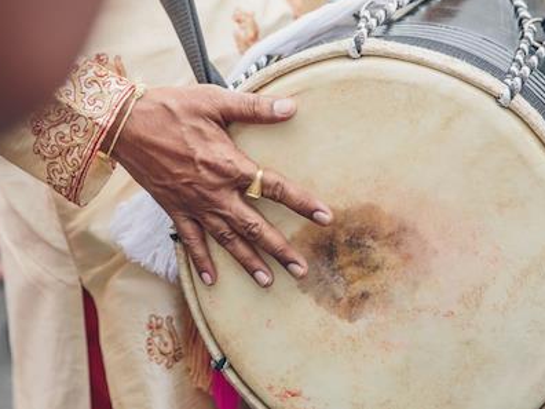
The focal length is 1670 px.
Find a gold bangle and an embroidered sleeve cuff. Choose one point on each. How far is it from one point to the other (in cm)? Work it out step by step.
Gold bangle: pixel (124, 119), depth ≈ 126.2 cm
Embroidered sleeve cuff: pixel (70, 132), depth ≈ 126.9 cm
Difference in the image plane ≈ 4.3 cm
Depth difference = 126.9 − 126.2 = 0.7 cm
Total distance = √(difference in the image plane² + depth difference²) = √(4.3² + 0.7²) = 4.4 cm
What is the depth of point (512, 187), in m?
1.237
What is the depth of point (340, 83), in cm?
126.5
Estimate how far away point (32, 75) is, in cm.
76.6
